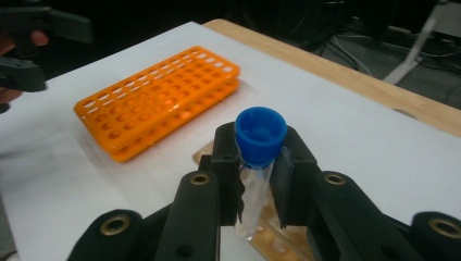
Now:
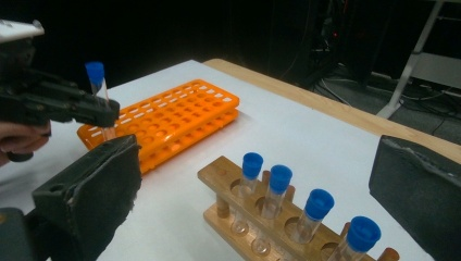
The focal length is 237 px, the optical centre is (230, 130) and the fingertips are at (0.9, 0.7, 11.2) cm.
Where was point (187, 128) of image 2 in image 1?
[186, 102]
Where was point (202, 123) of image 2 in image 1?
[201, 96]
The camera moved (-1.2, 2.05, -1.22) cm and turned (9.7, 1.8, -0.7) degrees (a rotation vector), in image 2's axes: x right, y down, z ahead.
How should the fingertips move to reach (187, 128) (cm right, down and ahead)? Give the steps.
Match in image 1: (186, 102)
Lens distortion: small
With the camera's turn undone = (186, 102) rotated by (-9.7, -1.8, 0.7) degrees = (179, 142)
Shift in y = 142 - 128 = 14 px
Pixels from centre = 142 - 130 = 12 px
Depth = (focal length · move down - pixels from centre · move ahead) / shift = (237 · 2.05 - 12 · (-1.22)) / 14 = (485.85 - (-14.64)) / 14 = 500.49 / 14 = 35.7 cm
Right of the camera = (x - centre x) · depth / focal length = (187 - 230) · 35.7 / 237 = -6.5 cm
Down from the camera = (y - centre y) · depth / focal length = (128 - 130) · 35.7 / 237 = -0.3 cm
Offset = (right, down, depth) - fingertips = (-6.5, -0.3, 35.7) - (0.9, 0.7, 11.2) = (-7.4, -1.0, 24.5) cm
Between the fingers? no
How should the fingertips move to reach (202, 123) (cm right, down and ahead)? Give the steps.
Match in image 1: (201, 96)
Lens distortion: small
With the camera's turn undone = (201, 96) rotated by (-9.7, -1.8, 0.7) degrees = (194, 136)
Shift in y = 136 - 123 = 13 px
Pixels from centre = 136 - 130 = 6 px
Depth = (focal length · move down - pixels from centre · move ahead) / shift = (237 · 2.05 - 6 · (-1.22)) / 13 = (485.85 - (-7.32)) / 13 = 493.17 / 13 = 37.9 cm
Right of the camera = (x - centre x) · depth / focal length = (202 - 230) · 37.9 / 237 = -4.5 cm
Down from the camera = (y - centre y) · depth / focal length = (123 - 130) · 37.9 / 237 = -1.1 cm
Offset = (right, down, depth) - fingertips = (-4.5, -1.1, 37.9) - (0.9, 0.7, 11.2) = (-5.4, -1.8, 26.7) cm
Between the fingers? no
